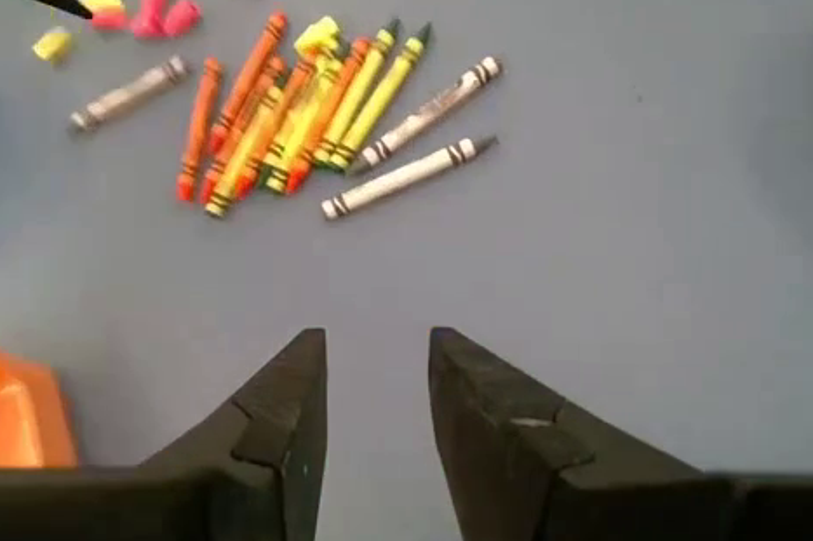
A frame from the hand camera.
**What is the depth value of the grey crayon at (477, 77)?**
Approximately 275 millimeters.

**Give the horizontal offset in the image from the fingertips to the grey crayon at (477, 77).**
Right 61 millimeters.

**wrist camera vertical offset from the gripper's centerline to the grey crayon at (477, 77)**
Up 42 millimeters.

